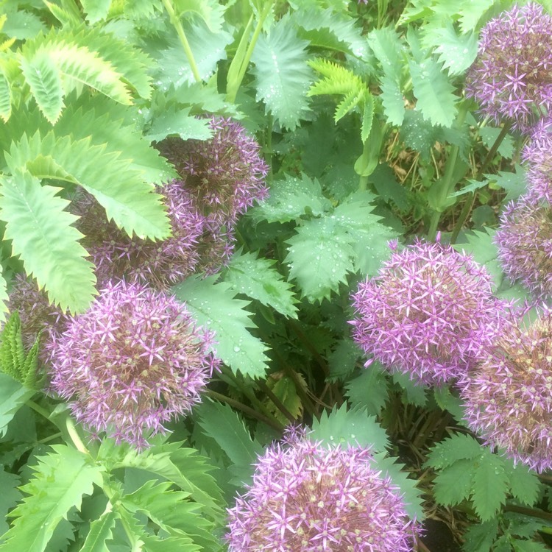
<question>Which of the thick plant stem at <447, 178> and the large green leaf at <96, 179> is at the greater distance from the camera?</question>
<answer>The thick plant stem</answer>
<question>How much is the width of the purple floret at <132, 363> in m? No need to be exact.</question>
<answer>0.09 m</answer>
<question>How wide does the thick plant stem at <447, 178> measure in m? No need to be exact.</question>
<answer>0.01 m</answer>
